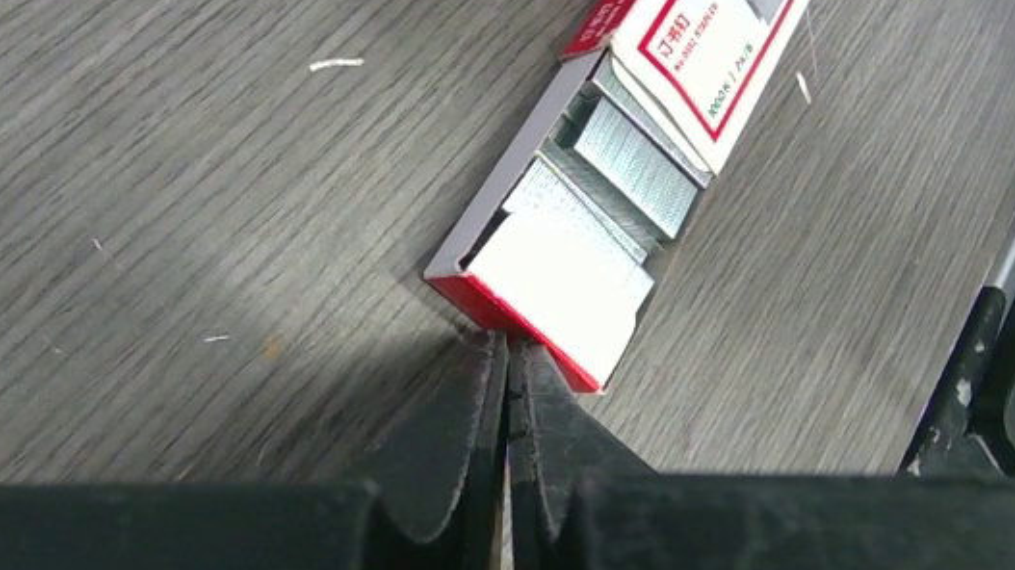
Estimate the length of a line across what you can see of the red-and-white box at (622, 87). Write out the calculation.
Actual size ≈ 3.9 cm
Opposite edges: (564, 50), (727, 154)
Size in the image = sqrt((727 - 564)^2 + (154 - 50)^2) = 193 px
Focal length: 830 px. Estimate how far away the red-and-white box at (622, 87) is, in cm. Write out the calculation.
Depth = focal length * actual size / size in the image = 830 * 3.9 / 193 = 16.8 cm
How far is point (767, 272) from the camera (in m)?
0.198
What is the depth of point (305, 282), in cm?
13.4
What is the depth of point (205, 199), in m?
0.126
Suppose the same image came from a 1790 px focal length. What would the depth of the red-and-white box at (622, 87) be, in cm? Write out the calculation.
Depth = focal length * actual size / size in the image = 1790 * 3.9 / 193 = 36.2 cm
